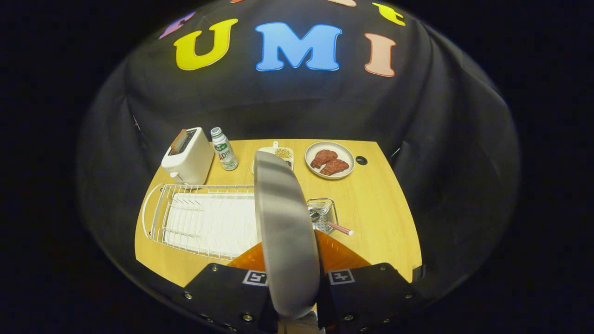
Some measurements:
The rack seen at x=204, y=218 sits 40 cm from the camera.
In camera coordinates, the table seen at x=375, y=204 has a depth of 49 cm.
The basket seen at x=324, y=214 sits 44 cm from the camera.
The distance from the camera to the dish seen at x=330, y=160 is 60 cm.
